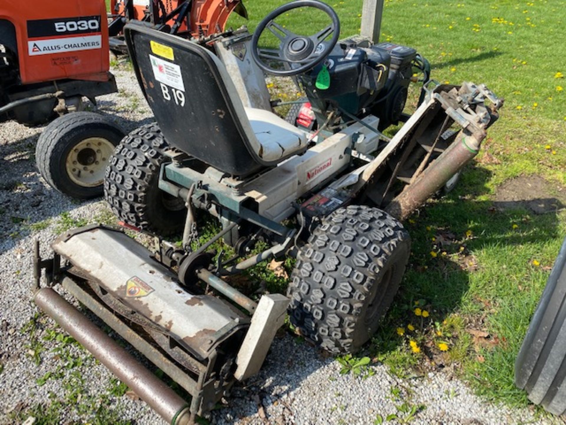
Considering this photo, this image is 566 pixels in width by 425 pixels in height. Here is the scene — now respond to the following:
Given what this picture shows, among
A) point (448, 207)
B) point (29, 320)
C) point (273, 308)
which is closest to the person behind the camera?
point (273, 308)

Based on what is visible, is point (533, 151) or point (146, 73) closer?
point (146, 73)

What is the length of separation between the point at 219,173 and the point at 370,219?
0.85 metres

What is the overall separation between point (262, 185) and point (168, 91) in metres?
0.72

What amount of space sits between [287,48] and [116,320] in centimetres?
189

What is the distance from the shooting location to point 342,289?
2.55 meters

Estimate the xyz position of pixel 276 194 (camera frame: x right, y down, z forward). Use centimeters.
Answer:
(-4, -10, 291)

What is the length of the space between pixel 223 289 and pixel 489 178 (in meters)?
3.04

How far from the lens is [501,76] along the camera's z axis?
713 centimetres

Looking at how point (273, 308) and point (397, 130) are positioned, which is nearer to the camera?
point (273, 308)

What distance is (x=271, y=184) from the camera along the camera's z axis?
2.91 metres

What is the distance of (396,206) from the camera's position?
3.24 metres

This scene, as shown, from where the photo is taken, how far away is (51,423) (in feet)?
8.08

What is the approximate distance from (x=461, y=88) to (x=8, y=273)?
3.02m

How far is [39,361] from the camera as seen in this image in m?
2.76

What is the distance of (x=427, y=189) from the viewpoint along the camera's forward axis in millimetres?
3115

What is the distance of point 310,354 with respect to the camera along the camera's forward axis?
2.86 m

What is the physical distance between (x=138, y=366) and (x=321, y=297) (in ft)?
3.01

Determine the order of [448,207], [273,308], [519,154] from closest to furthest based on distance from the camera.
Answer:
[273,308], [448,207], [519,154]

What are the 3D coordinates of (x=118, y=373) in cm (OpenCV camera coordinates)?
(-76, 74, 242)

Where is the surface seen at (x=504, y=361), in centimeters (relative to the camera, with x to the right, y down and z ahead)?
(117, 78, 277)

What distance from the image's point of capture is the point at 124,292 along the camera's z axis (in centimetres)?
257

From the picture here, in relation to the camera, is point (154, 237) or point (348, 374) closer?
point (348, 374)
